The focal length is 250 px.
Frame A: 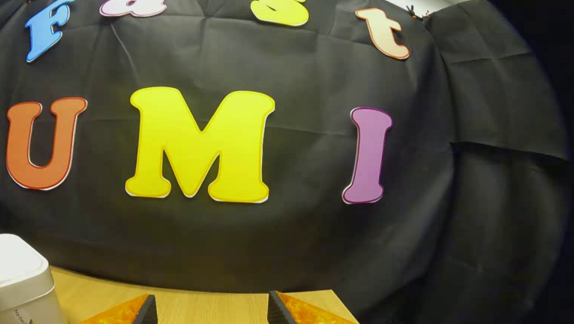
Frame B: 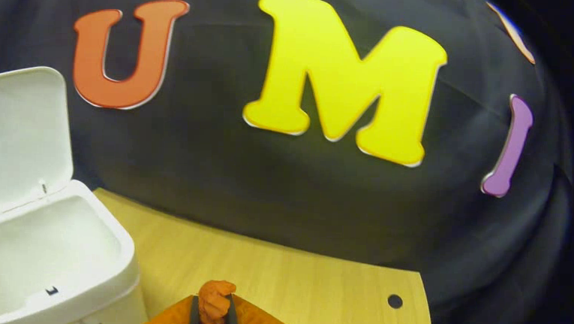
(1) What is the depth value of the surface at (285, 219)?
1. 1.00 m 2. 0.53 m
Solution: 2
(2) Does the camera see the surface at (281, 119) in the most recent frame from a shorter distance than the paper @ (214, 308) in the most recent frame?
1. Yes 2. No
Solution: 2
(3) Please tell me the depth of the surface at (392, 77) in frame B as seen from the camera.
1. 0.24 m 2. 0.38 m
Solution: 2
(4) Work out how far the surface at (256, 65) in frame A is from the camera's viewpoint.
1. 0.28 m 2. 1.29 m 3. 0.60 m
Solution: 3
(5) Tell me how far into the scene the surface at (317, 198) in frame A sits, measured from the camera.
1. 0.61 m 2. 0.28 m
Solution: 1
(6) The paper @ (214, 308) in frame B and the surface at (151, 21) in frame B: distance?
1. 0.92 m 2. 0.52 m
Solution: 2
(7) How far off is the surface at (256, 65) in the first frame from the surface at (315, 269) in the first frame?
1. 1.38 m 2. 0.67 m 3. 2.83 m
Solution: 2
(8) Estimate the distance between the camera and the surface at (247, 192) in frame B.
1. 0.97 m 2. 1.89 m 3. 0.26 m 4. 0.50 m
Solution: 4
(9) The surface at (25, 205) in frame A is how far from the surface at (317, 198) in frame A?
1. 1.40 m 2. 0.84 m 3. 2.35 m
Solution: 2
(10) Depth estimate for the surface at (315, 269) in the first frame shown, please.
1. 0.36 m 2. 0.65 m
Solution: 2
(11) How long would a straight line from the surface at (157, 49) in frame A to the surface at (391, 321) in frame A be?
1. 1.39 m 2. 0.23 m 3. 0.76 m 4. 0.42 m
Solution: 1
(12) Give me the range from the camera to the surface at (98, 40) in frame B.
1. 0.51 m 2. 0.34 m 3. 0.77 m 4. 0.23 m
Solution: 2
